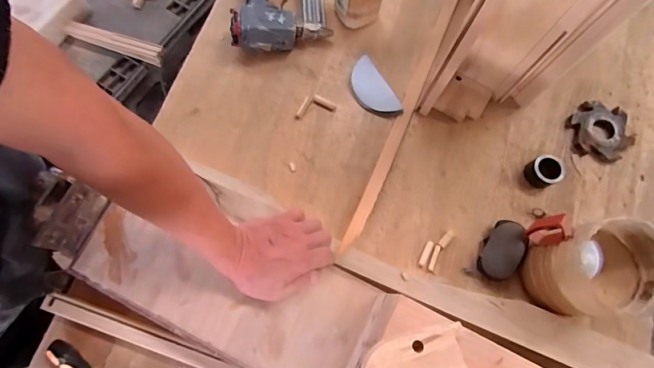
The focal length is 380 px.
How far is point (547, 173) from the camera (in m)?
0.591
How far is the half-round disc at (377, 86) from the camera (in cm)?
65.6
